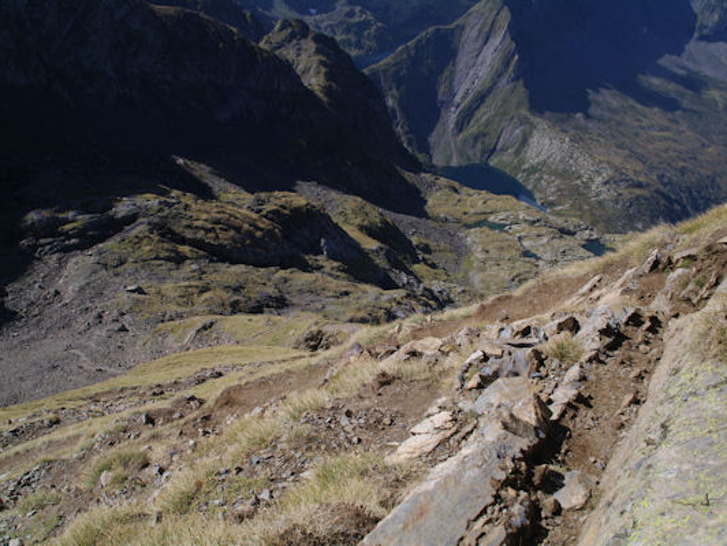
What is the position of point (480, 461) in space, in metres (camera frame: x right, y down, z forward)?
(1.55, 2.51, 5.72)

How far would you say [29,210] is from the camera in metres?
62.0

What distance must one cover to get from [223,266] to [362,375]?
2202 inches

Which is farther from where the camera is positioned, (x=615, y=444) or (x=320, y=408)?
(x=320, y=408)

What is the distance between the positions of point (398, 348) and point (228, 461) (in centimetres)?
696

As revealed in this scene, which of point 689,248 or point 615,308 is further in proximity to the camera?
point 689,248

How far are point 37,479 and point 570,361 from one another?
16432 millimetres

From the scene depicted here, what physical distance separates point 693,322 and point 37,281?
62.5 m

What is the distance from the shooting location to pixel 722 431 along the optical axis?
454 centimetres

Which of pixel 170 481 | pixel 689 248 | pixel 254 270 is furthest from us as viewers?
pixel 254 270

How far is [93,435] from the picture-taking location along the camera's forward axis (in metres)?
16.1

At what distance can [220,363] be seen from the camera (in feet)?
100

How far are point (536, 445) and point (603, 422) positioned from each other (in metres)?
1.35

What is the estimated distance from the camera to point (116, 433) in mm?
15782

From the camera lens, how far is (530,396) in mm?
6820

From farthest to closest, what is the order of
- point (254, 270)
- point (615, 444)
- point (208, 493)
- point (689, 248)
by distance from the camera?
point (254, 270)
point (689, 248)
point (208, 493)
point (615, 444)

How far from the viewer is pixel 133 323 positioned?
45.3 meters

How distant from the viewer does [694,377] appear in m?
5.74

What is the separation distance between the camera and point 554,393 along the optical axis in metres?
7.31

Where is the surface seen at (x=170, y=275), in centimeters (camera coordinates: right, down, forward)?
(-2592, 38, 5670)

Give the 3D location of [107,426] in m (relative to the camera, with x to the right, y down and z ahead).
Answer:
(-9.97, 5.95, 16.40)

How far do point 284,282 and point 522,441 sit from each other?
198 feet

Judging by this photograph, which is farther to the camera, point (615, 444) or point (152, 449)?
point (152, 449)
